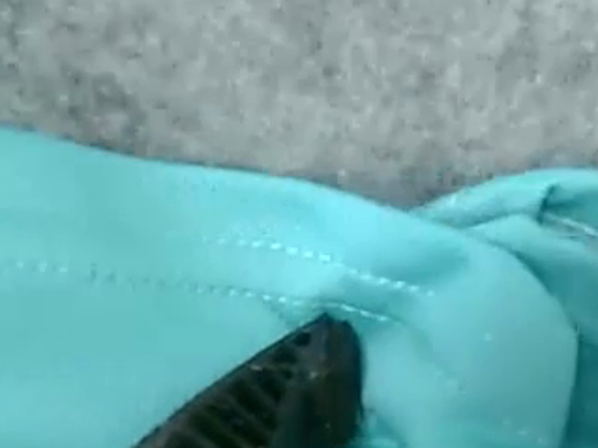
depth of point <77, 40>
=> Roughly 0.121 m
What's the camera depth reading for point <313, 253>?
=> Roughly 0.117 m
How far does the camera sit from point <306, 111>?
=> Roughly 0.116 m
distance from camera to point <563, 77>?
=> Roughly 0.109 m
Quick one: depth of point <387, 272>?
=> Roughly 0.115 m
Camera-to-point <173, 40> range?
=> Roughly 0.117 m
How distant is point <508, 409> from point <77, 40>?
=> Roughly 0.077 m
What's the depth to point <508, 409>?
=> Roughly 0.113 m
